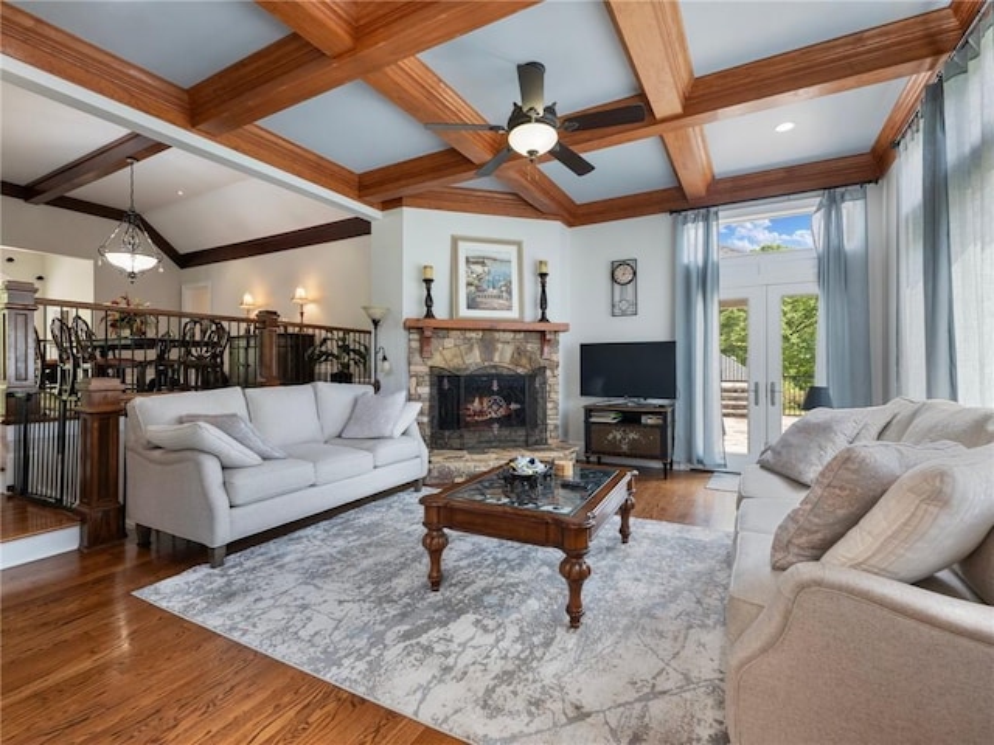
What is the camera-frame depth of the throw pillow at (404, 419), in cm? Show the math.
Opposite edges: (416, 401), (397, 437)
True span across the line of sight ≈ 37.8 cm
Apparent span = √((416 − 397)² + (437 − 401)²) = 41 px
Focal length ≈ 480 px
Depth = focal length × true span / apparent span = 480 × 37.8 / 41 = 442.5 cm
